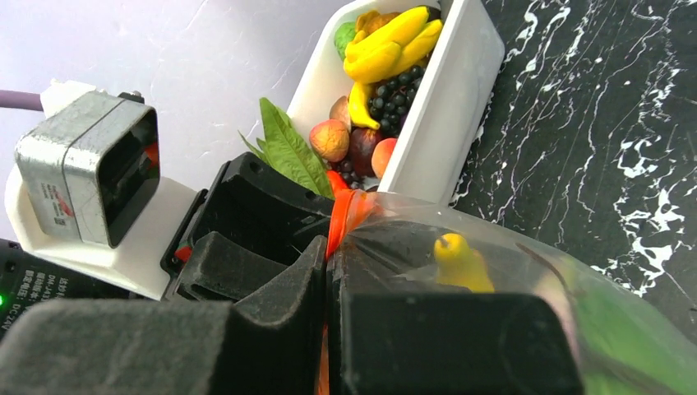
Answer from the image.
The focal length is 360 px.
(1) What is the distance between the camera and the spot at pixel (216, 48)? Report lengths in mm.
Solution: ~666 mm
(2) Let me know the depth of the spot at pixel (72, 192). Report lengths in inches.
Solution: ~4.3 in
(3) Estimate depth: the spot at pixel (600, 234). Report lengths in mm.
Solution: ~339 mm
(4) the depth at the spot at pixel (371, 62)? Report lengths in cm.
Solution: ~48.9 cm
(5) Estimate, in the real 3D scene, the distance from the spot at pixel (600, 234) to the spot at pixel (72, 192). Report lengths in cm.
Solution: ~40.1 cm
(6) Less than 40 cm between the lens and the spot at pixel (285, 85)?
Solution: No
